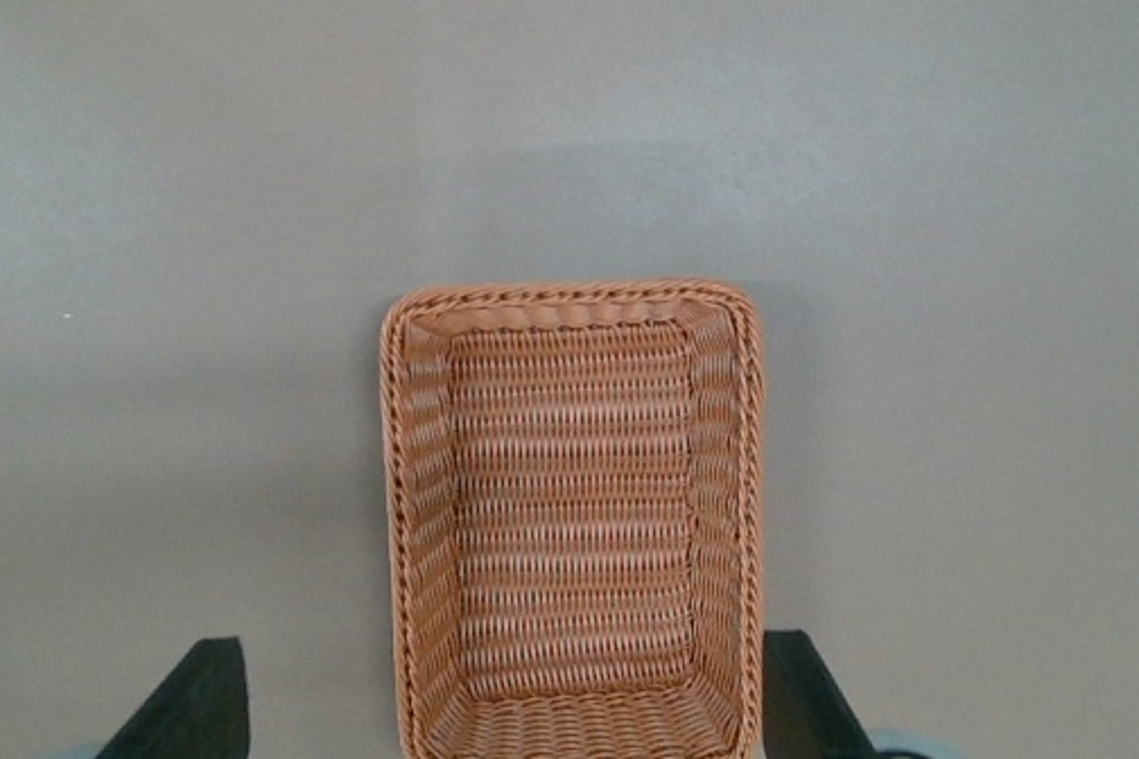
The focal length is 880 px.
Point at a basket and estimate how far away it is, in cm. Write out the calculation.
Pixel: (570, 428)
Edges: (391, 539), (757, 529)
Span in pixels = sqrt((757 - 391)^2 + (539 - 529)^2) = 366 px
Real span ≈ 24.0 cm
Distance from the camera = focal length * real span / span in pixels = 880 * 24.0 / 366 = 57.7 cm
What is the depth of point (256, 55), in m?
0.598
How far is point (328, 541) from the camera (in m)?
0.631
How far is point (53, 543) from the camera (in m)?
0.629
